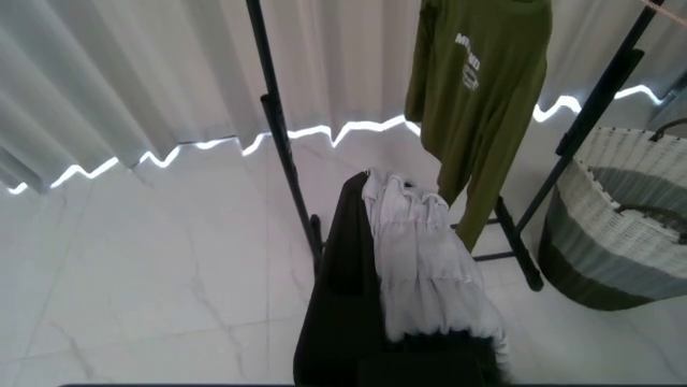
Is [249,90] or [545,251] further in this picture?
[249,90]

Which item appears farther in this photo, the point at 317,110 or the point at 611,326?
the point at 317,110

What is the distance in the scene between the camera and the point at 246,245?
4.329 ft

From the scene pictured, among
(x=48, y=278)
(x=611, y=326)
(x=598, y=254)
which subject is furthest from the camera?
(x=48, y=278)

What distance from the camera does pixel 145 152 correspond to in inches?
61.51

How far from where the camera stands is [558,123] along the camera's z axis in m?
1.61

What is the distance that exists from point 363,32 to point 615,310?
1256mm

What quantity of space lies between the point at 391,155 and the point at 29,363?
1.48 m

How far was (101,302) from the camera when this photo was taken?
1217mm

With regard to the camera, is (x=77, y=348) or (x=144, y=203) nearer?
(x=77, y=348)

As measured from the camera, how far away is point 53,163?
59.38 inches

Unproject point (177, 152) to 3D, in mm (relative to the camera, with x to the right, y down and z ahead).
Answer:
(-751, -207, 1596)

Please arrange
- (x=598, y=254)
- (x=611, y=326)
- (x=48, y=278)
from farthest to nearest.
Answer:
(x=48, y=278), (x=611, y=326), (x=598, y=254)

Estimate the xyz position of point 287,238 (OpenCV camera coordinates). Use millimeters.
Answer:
(-206, 156, 1332)

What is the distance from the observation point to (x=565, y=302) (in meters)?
1.13

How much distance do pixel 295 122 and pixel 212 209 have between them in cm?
53.5

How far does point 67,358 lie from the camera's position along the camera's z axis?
1113mm

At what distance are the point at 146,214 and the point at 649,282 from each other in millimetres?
1695

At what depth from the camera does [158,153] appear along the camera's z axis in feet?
4.96

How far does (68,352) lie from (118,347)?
16.6 cm

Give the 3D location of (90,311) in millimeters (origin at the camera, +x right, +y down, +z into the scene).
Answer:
(-871, 396, 1201)

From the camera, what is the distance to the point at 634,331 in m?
1.06

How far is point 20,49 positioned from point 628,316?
2.09 metres
